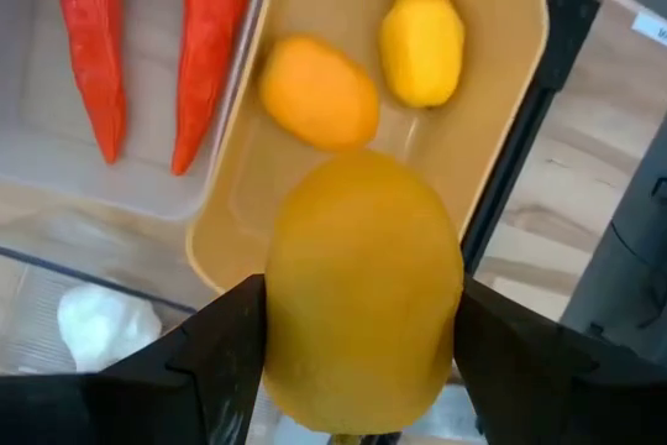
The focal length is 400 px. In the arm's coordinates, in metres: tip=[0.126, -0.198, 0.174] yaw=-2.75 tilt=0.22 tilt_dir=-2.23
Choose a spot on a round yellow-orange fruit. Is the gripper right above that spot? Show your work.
Round yellow-orange fruit: at (364, 263)
Where the gripper would land: (359, 292)
Gap right in the picture ~ -0.005 m
Gap up in the picture ~ 0.015 m
Picture right, in the arm's axes = (cos(yaw), sin(yaw)) = (cos(-2.75), sin(-2.75)) = (-0.924, -0.382)
Picture up, in the arm's axes = (-sin(yaw), cos(yaw)) = (0.382, -0.924)
Move = gap right * picture right + gap up * picture up = -0.005 * (-0.924, -0.382) + 0.015 * (0.382, -0.924) = (0.010, -0.012) m
Goal = tip + move = (0.126, -0.198) + (0.010, -0.012) = (0.136, -0.210) m
Distance to move = sqrt(0.010**2 + (-0.012)**2) = 0.016 m
Lined up (within 0.02 m)? 0.016 < 0.02, so yes
